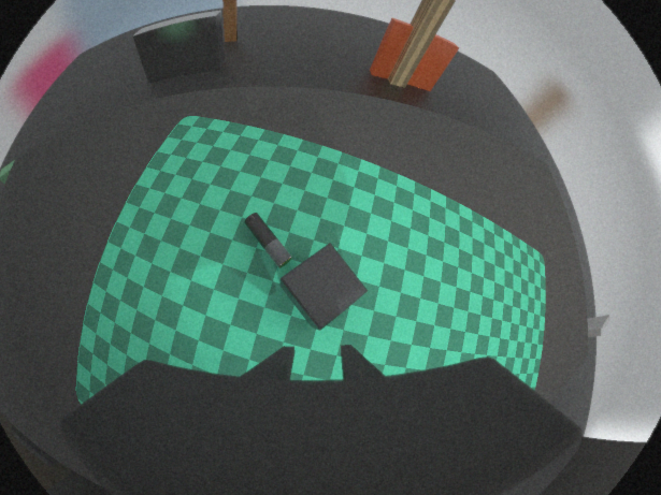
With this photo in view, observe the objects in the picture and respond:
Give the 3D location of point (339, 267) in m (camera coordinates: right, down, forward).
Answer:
(0.006, 0.014, 0.155)

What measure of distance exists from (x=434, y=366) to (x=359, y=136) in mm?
266

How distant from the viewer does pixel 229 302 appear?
0.17 m

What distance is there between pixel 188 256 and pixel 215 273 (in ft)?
0.10

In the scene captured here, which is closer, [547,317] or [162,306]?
[162,306]

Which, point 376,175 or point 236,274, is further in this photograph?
point 376,175

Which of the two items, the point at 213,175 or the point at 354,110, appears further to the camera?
the point at 354,110

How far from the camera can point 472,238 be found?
246mm

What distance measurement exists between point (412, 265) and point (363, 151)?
0.14m

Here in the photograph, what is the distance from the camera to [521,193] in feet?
1.03

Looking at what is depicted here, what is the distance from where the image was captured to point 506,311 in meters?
0.23

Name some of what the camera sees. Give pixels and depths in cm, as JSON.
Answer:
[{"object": "cube", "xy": [322, 287], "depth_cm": 14.9}, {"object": "battery", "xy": [268, 239], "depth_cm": 18.0}]

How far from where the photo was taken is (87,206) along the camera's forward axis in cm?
15.7

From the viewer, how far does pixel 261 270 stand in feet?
0.61

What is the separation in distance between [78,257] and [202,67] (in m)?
2.13

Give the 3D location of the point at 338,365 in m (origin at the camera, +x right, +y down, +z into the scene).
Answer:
(0.006, 0.098, 0.175)

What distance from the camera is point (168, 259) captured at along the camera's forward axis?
0.17 metres

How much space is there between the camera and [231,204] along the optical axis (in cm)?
19.6
